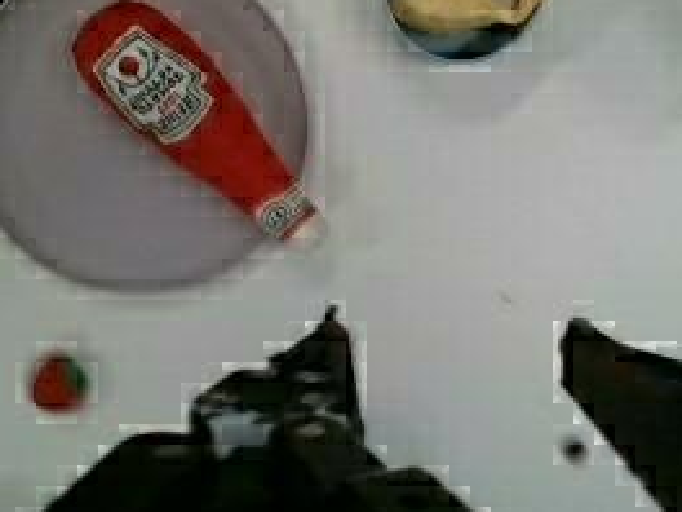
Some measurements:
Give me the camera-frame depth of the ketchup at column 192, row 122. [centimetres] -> ~53.7 centimetres
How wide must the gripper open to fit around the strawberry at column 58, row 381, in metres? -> ~0.042 metres
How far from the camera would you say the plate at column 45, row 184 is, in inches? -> ~22.5 inches
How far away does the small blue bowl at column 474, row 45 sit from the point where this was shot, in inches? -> ~22.9 inches
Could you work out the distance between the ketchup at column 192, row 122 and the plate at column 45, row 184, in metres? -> ~0.123 metres
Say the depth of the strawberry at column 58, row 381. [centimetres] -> ~57.9 centimetres
